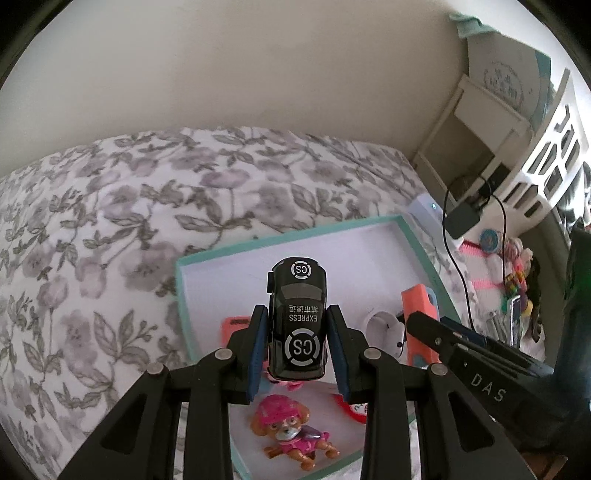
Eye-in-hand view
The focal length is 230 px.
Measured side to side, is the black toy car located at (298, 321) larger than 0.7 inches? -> Yes.
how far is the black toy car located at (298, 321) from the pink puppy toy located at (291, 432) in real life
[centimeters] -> About 10.6 centimeters.
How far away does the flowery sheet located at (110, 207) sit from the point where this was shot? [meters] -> About 0.230 meters.
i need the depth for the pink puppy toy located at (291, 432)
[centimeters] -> About 13.3 centimeters.
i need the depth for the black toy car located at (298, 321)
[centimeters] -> About 10.8 centimeters.
